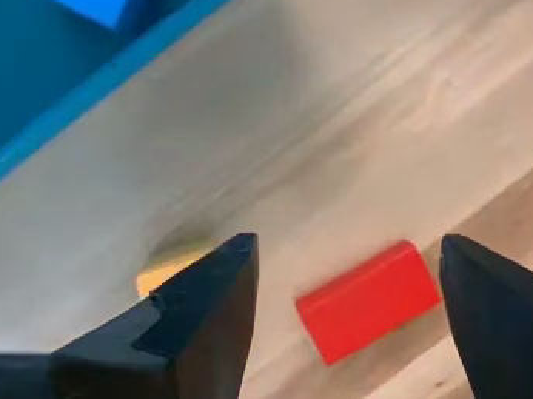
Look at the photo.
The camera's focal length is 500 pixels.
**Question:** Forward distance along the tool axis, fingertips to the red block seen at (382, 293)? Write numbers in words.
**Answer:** nine centimetres

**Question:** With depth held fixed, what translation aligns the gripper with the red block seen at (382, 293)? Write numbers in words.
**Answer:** right by two centimetres, down by seven centimetres

